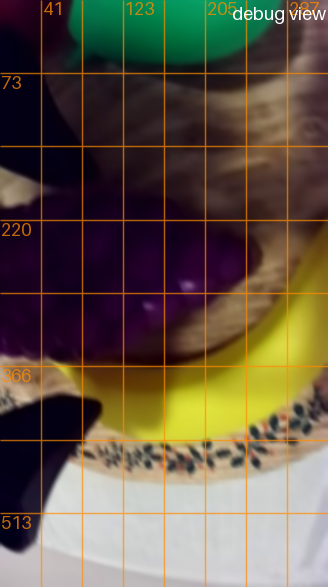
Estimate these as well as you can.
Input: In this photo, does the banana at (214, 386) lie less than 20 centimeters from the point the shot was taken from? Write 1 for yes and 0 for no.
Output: 1
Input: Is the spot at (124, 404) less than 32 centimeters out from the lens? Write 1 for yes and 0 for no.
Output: 1
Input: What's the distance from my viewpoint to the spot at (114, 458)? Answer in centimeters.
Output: 17.6 centimeters
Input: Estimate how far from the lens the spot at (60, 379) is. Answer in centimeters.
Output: 17.1 centimeters
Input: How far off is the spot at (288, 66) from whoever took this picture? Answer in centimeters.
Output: 10.2 centimeters
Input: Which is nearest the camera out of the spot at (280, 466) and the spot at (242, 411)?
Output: the spot at (242, 411)
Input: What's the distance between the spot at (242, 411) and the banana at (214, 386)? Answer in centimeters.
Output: 1.4 centimeters
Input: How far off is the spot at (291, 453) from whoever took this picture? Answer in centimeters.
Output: 14.7 centimeters
